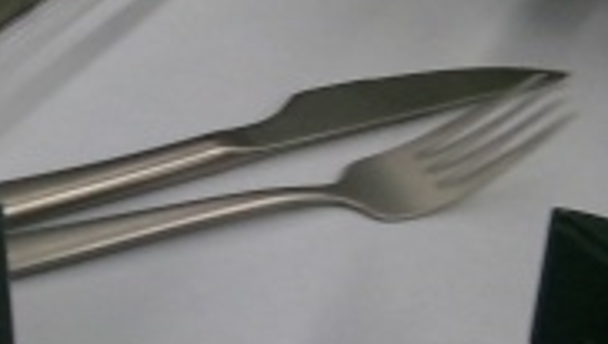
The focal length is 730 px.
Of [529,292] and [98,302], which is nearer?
[98,302]

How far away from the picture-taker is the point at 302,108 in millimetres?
217

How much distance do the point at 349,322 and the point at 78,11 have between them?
137 mm

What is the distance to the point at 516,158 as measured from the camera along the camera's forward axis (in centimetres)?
22.2

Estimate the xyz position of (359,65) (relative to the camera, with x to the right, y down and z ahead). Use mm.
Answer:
(17, -34, 240)

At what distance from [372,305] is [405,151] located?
53 millimetres

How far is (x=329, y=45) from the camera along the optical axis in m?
0.245

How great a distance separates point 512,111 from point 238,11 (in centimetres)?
9.5

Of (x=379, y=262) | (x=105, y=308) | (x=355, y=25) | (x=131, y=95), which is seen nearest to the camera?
(x=105, y=308)

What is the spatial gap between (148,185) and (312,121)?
5.4 centimetres

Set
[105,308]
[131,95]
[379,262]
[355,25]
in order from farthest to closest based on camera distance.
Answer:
1. [355,25]
2. [131,95]
3. [379,262]
4. [105,308]

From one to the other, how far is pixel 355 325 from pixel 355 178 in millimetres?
45

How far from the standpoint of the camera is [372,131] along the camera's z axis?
218 mm

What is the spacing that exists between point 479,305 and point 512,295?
1.0 cm

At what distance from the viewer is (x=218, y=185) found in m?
0.192

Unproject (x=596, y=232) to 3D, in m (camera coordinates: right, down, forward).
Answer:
(0.035, 0.007, 0.092)

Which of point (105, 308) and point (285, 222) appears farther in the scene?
point (285, 222)

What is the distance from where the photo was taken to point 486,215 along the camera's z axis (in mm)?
204

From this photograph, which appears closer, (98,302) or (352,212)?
(98,302)

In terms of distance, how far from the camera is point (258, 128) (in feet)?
0.676

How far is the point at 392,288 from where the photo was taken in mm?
180

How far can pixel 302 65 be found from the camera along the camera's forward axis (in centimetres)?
23.5

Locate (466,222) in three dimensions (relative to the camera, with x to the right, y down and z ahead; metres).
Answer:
(0.043, 0.014, 0.201)
